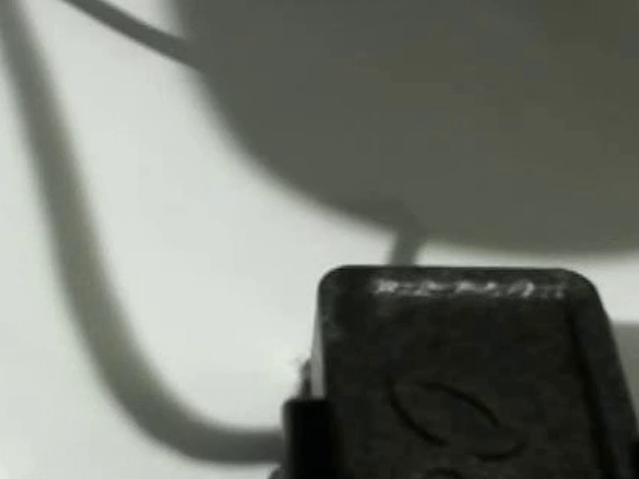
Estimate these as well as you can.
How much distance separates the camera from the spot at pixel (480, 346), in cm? About 17.4 cm.
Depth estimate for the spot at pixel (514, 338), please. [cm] About 17.6 cm.
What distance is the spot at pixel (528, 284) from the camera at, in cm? About 18.1 cm.
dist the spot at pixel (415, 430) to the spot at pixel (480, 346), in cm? About 2.0 cm.
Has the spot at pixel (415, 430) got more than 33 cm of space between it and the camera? No.
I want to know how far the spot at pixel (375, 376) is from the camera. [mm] About 168 mm.
